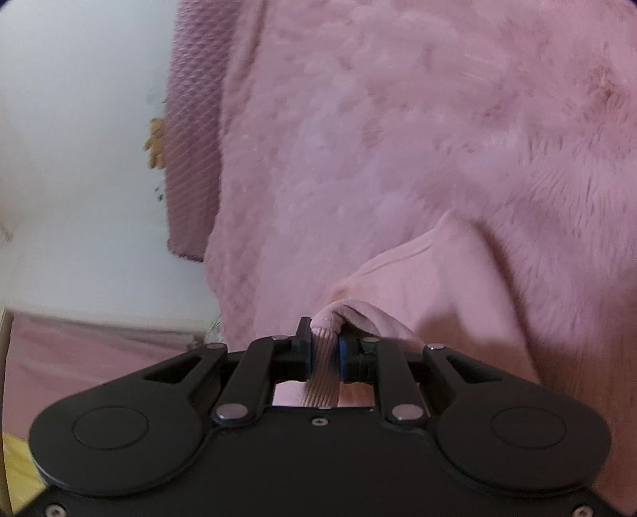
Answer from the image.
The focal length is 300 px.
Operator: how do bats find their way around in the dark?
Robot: many bats use echolocation, making high-pitched calls and listening for the echoes.
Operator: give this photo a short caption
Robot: gripper pinching soft pink cloth
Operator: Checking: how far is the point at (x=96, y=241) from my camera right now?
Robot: 1482 mm
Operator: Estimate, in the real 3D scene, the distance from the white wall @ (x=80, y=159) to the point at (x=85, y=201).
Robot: 287 mm
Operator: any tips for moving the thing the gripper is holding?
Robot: keep a firm grip on the ribbed part and lift slowly so the soft fabric doesn't slip or snag.
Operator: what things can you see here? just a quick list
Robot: gripper, fuzzy blanket, garment, quilted fabric, wall
